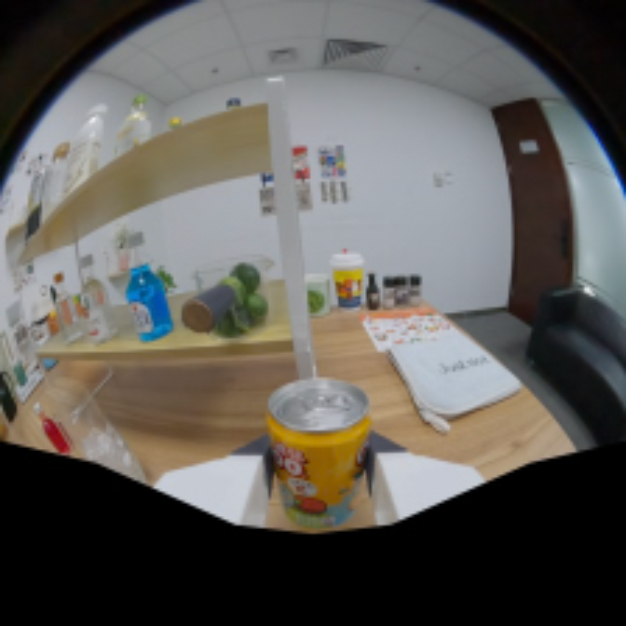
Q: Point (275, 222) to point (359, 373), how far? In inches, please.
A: About 67 in, straight-line.
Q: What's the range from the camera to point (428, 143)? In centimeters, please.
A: I'd estimate 159 cm.
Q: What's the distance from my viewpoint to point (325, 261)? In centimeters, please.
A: That's 195 cm.
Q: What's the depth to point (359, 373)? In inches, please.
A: I'd estimate 15 in.
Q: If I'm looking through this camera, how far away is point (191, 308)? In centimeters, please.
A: Point (191, 308) sits about 12 cm away.
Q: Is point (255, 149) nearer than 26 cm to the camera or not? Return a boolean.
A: true
